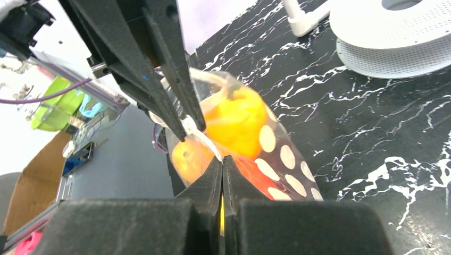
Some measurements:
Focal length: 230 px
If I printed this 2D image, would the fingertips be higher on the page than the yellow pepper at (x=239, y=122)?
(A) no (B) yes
(A)
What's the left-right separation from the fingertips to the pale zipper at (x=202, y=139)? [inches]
left 0.6 in
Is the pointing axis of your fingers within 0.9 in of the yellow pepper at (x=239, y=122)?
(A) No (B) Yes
(A)
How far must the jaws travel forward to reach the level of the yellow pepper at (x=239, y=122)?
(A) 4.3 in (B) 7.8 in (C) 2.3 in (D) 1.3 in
(C)
